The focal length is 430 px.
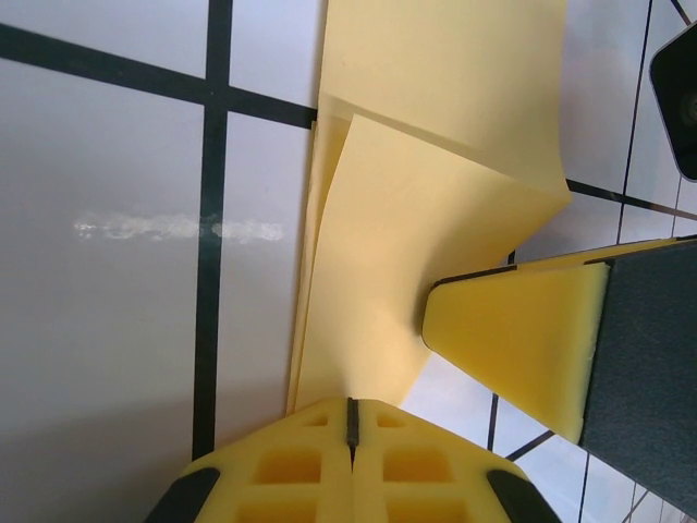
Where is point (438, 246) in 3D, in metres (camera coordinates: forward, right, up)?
(0.109, 0.023, 0.004)

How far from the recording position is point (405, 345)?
10.7cm

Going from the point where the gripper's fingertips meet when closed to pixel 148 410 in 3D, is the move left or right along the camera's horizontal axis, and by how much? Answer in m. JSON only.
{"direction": "left", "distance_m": 0.033}

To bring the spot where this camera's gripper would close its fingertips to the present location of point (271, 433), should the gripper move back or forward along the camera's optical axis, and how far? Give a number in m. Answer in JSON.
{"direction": "back", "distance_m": 0.018}

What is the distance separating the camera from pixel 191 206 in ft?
0.223

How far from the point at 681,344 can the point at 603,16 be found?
139 millimetres

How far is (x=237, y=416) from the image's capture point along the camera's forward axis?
7.8 cm

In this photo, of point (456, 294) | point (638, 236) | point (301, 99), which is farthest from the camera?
point (638, 236)

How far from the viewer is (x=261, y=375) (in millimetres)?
81

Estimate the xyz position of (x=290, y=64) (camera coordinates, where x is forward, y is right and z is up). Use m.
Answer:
(0.076, -0.010, 0.035)

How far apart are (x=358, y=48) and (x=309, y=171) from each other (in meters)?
0.027

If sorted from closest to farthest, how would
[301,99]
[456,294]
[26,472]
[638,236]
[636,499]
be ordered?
[26,472] < [301,99] < [456,294] < [638,236] < [636,499]

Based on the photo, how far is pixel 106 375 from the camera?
63 mm

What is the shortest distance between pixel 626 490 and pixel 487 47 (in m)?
0.295

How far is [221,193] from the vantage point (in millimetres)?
71

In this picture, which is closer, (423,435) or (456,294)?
(423,435)

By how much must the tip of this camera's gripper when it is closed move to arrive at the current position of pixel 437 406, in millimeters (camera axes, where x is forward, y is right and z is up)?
(27, 24, -6)

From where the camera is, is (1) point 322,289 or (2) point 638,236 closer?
(1) point 322,289

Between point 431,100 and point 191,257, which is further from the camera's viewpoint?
point 431,100

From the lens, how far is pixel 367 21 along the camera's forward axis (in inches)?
3.40

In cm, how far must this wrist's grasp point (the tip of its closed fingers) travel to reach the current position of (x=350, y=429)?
1.8

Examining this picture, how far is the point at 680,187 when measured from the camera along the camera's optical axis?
26.5 centimetres

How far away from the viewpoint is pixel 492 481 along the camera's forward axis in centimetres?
6.0

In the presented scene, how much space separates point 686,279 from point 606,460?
0.121 feet

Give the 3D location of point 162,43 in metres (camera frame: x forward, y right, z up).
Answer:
(0.062, -0.027, 0.032)

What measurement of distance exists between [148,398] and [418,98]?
0.271ft

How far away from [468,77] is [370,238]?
52 millimetres
